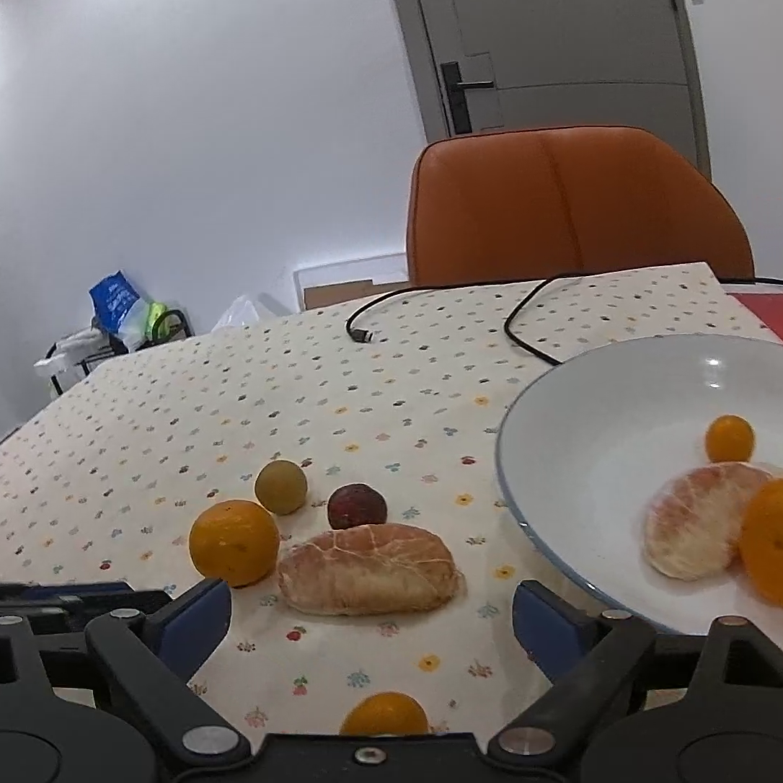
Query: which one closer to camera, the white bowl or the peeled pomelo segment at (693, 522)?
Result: peeled pomelo segment
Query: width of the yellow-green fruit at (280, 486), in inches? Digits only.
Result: 1.0
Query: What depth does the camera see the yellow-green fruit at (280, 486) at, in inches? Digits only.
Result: 9.9
